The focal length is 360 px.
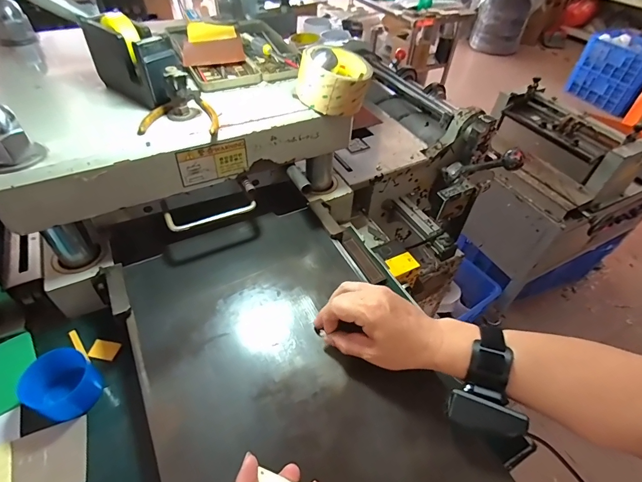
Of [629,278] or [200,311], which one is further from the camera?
[629,278]

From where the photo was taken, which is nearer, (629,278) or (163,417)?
(163,417)

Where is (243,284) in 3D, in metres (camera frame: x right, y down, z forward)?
(-0.100, 0.057, 0.464)

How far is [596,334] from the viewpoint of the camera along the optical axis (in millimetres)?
1570

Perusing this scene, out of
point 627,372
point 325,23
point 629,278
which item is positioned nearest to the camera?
point 627,372

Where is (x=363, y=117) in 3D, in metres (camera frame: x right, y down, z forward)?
(0.088, -0.257, 0.751)

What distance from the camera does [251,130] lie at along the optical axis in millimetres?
444

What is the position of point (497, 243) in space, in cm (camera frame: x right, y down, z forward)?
(68.2, 1.1, 139.5)

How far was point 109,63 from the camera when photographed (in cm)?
46.3

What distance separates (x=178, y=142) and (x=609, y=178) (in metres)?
1.28

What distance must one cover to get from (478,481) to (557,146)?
121.7 cm

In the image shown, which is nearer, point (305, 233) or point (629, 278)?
point (305, 233)

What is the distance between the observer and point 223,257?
0.49 metres

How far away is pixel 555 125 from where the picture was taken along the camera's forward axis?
1298 mm

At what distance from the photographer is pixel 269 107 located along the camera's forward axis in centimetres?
47.1

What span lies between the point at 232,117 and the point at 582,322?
5.816ft

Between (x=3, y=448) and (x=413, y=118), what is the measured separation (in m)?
0.83

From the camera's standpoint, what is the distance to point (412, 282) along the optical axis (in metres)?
0.64

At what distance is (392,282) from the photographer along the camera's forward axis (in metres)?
0.56

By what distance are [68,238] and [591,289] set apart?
6.558 feet

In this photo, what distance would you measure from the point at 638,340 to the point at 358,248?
1.71 metres

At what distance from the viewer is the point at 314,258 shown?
50.3 centimetres

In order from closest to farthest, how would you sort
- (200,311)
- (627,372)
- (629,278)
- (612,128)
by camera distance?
(627,372) → (200,311) → (612,128) → (629,278)
